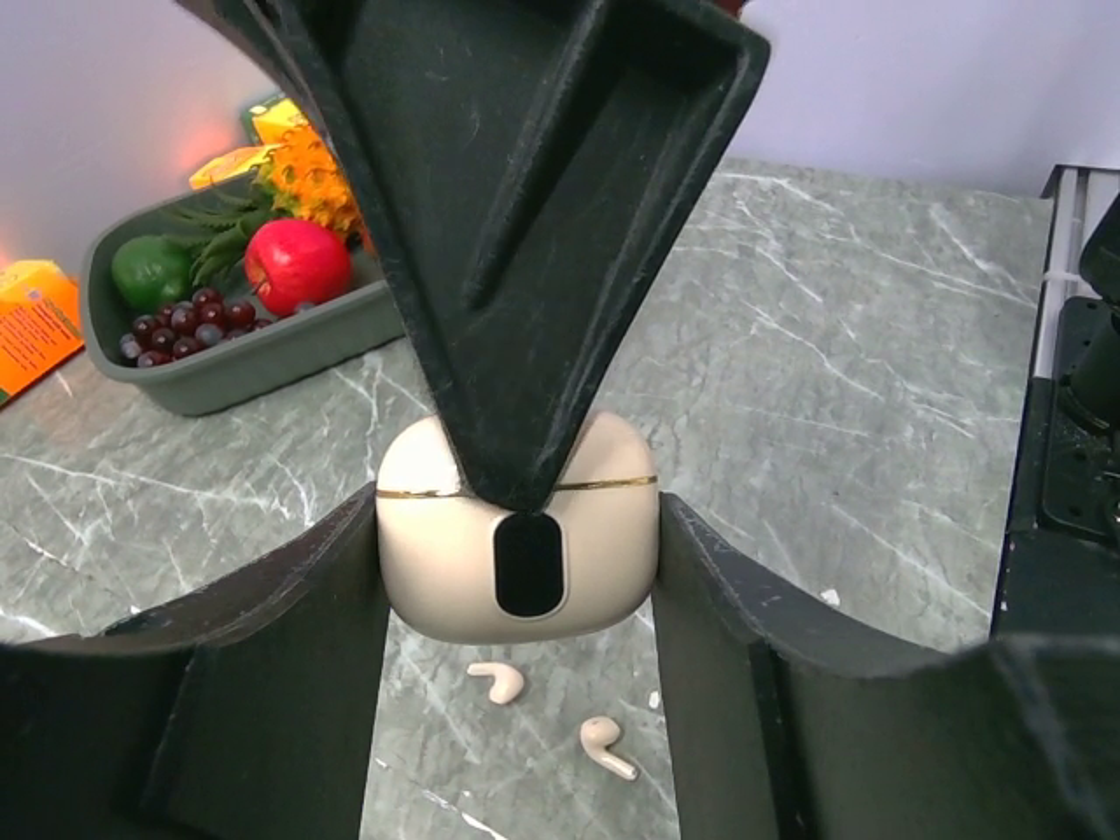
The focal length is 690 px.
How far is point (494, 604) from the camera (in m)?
0.12
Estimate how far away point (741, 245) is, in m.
0.56
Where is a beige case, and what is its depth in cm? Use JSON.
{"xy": [433, 529], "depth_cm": 11.9}
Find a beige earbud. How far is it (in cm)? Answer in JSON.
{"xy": [601, 730], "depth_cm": 31.3}
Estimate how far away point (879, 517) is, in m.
0.38
